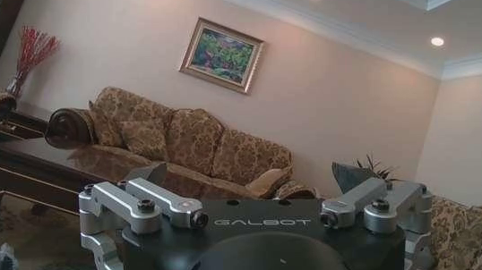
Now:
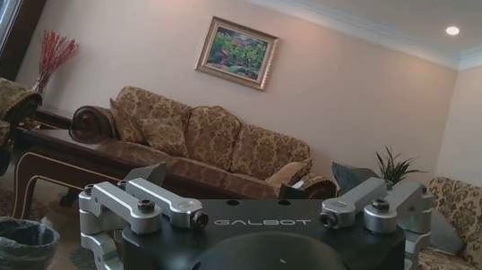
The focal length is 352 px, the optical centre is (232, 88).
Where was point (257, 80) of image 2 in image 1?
[241, 83]
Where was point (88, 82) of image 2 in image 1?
[68, 81]
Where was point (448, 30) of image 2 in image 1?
[433, 41]
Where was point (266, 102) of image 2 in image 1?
[250, 106]
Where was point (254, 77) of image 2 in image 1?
[239, 80]
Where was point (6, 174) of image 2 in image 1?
out of view
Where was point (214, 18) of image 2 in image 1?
[200, 19]
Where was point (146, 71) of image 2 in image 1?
[129, 72]
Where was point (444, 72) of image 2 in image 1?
[428, 82]
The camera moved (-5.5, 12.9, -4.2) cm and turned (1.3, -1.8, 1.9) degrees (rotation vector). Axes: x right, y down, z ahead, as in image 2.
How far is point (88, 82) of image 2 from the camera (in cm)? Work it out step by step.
Match in image 1: (68, 81)
Lens distortion: small
Corrected for the turn = (68, 81) rotated by (-1.3, 1.8, -1.9) degrees = (81, 94)
Parallax in y = 94 - 82 = 12 px
Pixels from centre = 94 - 88 = 6 px
Depth = (focal length * move down - pixels from centre * move ahead) / parallax = (352 * 12.9 - 6 * (-4.2)) / 12 = (4540.8 - (-25.2)) / 12 = 4566 / 12 = 380.5 cm
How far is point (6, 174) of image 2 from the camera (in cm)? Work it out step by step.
Match in image 1: out of view, so can't triangulate
Depth: about 259.5 cm
